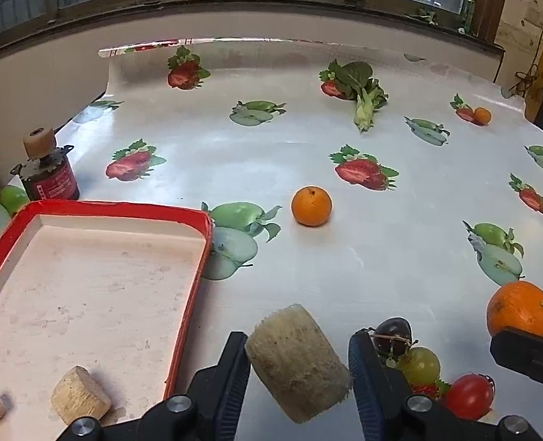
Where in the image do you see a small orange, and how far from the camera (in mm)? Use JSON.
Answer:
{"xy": [482, 116], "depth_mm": 519}

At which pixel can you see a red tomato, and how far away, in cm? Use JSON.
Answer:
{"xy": [469, 396], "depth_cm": 15.2}

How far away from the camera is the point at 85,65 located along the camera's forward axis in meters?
1.22

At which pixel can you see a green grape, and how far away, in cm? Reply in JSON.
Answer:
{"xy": [420, 365], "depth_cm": 17.5}

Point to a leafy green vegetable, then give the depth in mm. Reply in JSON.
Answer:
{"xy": [364, 93], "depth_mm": 476}

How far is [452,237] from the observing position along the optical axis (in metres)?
0.29

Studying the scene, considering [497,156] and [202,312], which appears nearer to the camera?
[202,312]

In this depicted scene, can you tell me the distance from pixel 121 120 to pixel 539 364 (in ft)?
1.77

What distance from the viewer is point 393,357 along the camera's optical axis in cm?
18.5

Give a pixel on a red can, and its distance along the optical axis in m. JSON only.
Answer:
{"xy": [50, 179], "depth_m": 0.275}

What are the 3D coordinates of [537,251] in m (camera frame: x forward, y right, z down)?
(0.284, 0.301, 0.027)

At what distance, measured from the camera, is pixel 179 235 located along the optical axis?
274 mm

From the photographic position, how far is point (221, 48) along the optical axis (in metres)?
0.52

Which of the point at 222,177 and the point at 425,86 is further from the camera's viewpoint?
the point at 425,86

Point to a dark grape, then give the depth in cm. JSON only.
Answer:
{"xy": [393, 332], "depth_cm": 19.2}

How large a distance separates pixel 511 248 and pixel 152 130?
0.47 m

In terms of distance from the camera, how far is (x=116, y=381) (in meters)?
0.18

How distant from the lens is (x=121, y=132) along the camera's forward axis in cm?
42.7

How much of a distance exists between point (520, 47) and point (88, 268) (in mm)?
1691

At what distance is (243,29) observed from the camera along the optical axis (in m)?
1.17

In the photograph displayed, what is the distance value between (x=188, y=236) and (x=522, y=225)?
0.38 meters

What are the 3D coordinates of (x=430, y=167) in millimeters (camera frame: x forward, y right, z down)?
(383, 201, -72)

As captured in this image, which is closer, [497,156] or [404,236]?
[404,236]
